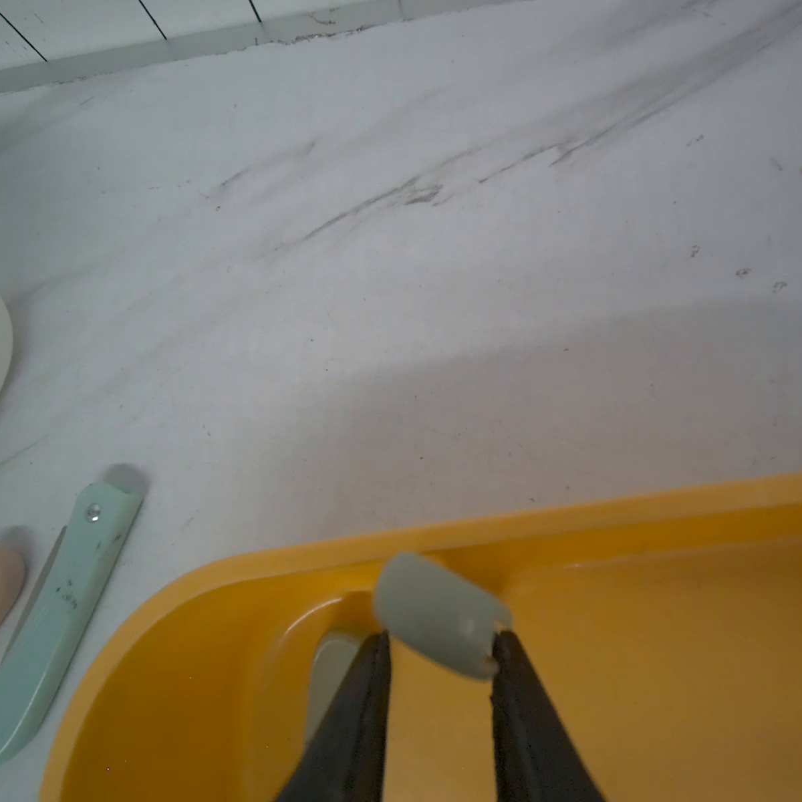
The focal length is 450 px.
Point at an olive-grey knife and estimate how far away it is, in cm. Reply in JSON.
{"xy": [426, 597], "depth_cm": 8.4}
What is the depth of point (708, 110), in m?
0.185
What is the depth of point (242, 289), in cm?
19.2
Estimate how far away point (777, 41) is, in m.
0.188
